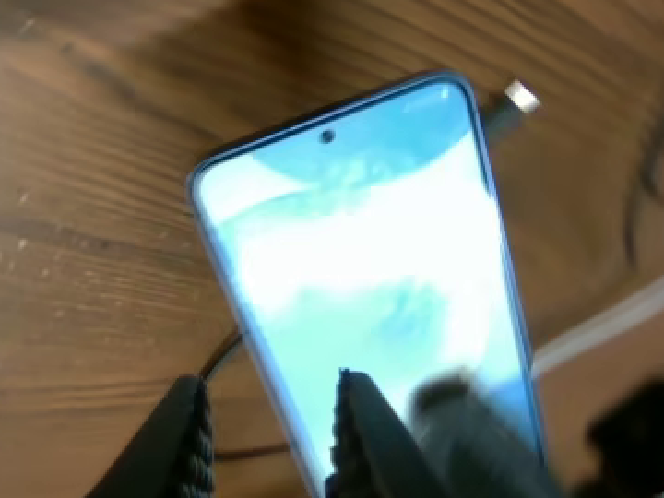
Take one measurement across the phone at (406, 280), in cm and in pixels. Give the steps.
Actual size ≈ 7.6 cm
Endpoints: (240, 320), (508, 257)
Size in the image = √((508 - 240)² + (320 - 257)²) = 275 px
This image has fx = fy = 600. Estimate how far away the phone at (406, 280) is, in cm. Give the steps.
Depth = focal length × actual size / size in the image = 600 × 7.6 / 275 = 16.6 cm
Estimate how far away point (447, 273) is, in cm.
16.4
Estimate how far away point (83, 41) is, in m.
0.17
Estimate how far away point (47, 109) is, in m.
0.18
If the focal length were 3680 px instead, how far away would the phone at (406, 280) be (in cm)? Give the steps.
Depth = focal length × actual size / size in the image = 3680 × 7.6 / 275 = 101.7 cm
